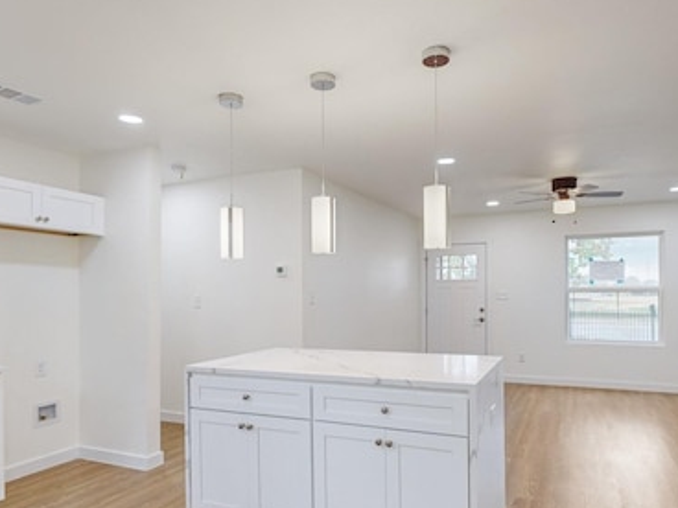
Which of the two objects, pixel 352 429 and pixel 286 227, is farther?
pixel 286 227

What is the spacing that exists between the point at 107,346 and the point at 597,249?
6110mm

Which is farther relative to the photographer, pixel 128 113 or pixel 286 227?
pixel 286 227

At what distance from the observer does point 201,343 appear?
5.02 meters

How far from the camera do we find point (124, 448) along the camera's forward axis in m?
4.02

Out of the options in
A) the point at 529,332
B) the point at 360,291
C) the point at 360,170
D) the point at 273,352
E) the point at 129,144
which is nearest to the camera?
the point at 273,352

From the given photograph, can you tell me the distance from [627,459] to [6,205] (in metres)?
4.93

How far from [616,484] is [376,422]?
2.14 metres

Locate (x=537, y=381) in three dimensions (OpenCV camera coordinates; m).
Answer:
(2.83, 1.83, 6.96)

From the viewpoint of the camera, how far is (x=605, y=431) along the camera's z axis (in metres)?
4.59

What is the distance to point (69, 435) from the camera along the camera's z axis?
416 centimetres

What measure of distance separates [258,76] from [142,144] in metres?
1.66

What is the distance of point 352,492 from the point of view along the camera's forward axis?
2.38m

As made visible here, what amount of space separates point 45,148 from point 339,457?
11.2 feet

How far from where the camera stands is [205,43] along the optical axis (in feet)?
8.18

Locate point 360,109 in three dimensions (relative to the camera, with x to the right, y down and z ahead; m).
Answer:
(0.14, -0.91, 3.29)

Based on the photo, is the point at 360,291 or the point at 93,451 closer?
the point at 93,451

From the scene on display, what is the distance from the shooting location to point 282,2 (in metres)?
2.14

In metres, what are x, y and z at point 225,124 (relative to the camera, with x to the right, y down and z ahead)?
(-0.77, -0.88, 3.61)

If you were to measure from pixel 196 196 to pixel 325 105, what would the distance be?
2406 mm

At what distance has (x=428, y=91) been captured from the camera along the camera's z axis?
299 cm

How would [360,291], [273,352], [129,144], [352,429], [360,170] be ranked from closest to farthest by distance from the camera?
[352,429]
[273,352]
[129,144]
[360,170]
[360,291]

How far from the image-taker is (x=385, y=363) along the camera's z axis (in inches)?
108
